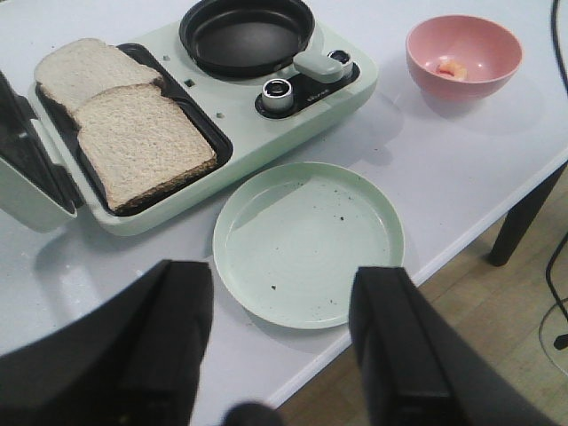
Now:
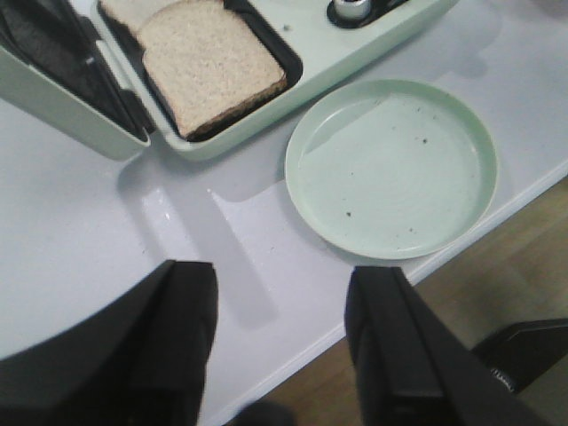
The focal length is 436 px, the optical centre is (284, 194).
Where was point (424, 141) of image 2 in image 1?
[341, 219]
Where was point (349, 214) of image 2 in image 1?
[274, 287]
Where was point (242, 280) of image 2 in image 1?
hidden
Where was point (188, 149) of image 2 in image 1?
[116, 223]
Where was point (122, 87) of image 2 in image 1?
[54, 162]
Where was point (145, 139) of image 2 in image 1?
[72, 211]
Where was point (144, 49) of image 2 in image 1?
[79, 127]
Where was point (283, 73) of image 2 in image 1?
[214, 153]
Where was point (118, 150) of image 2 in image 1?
[43, 220]
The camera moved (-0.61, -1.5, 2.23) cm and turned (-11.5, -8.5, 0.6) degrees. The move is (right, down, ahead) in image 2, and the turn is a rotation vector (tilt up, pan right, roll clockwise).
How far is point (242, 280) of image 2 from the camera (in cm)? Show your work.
In image 1: hidden, so can't triangulate
Depth by eye ≈ 39.6 cm
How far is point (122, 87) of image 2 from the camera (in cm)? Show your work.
In image 1: (54, 162)
Lens distortion: small
Without the rotation = (54, 162) rotated by (11.5, 8.5, -0.6) degrees = (124, 78)
Shift in y = 78 − 87 = -9 px, too small to triangulate
Depth by eye ≈ 40.6 cm
